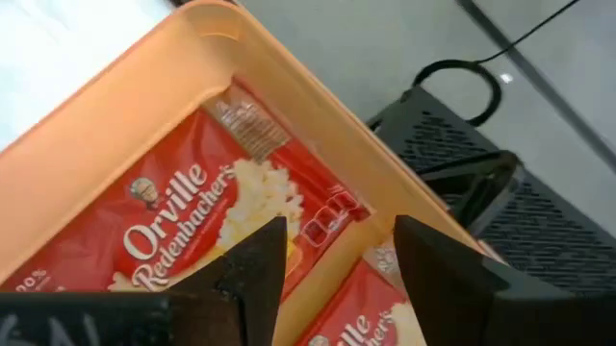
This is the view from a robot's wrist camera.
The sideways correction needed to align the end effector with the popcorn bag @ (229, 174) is 5cm to the left.
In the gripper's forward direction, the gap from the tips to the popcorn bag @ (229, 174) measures 5cm.
